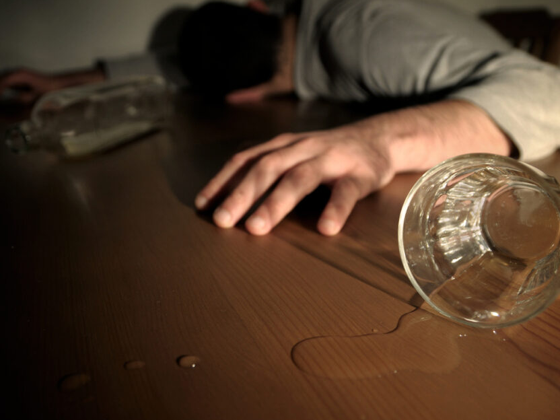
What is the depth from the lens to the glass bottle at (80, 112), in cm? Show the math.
Edges: (6, 136), (175, 105)
Real span across the line of sight ≈ 31.2 cm
Span in the image = √((175 − 6)² + (136 − 105)²) = 172 px
Focal length ≈ 410 px
Distance from the camera = focal length × real span ÷ span in the image = 410 × 31.2 ÷ 172 = 74.4 cm
